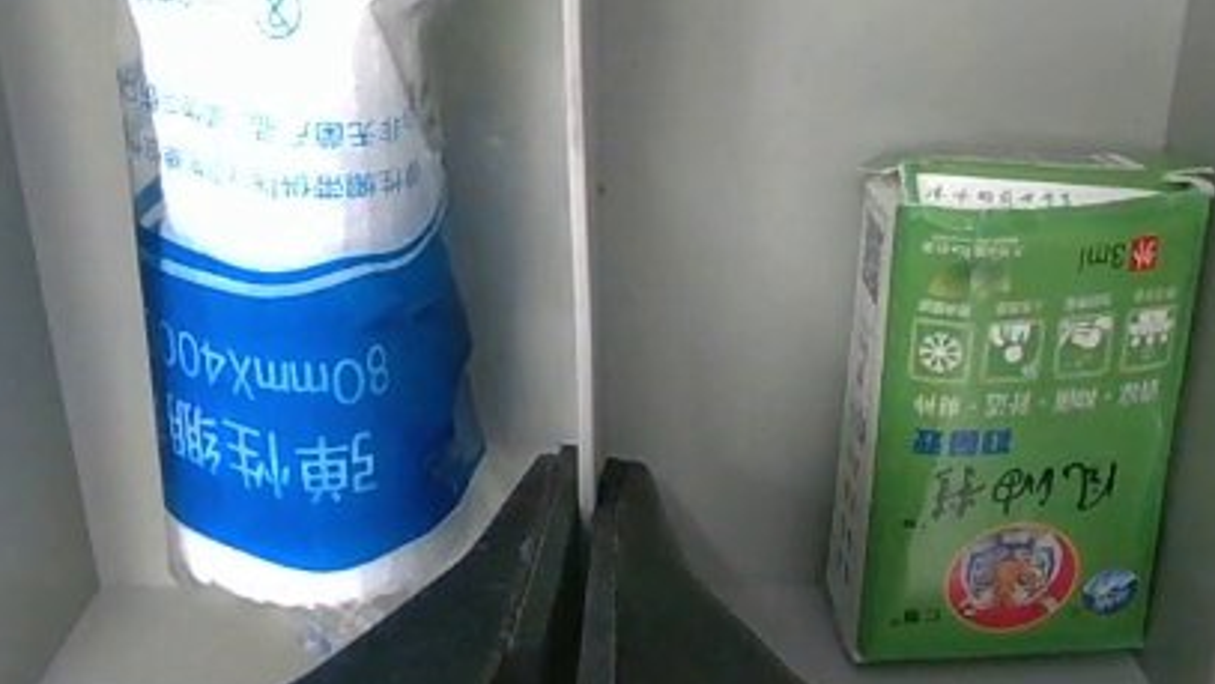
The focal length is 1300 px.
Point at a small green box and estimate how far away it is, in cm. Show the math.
Position in the image: (1007, 404)
Opposite edges: (845, 396), (1175, 429)
Size in pixels = sqrt((1175 - 845)**2 + (429 - 396)**2) = 332 px
Actual size ~ 3.6 cm
Depth = focal length * actual size / size in pixels = 1300 * 3.6 / 332 = 14.1 cm
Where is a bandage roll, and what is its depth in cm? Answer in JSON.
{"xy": [291, 213], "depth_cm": 11.6}
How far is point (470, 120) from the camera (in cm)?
13.5
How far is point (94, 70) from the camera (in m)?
0.139
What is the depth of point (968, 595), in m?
0.146
